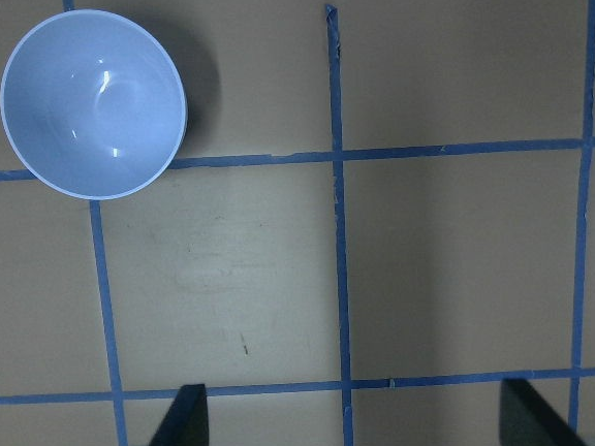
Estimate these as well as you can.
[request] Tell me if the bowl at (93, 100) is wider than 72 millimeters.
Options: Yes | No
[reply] Yes
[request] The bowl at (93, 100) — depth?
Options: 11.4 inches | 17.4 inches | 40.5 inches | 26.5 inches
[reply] 17.4 inches
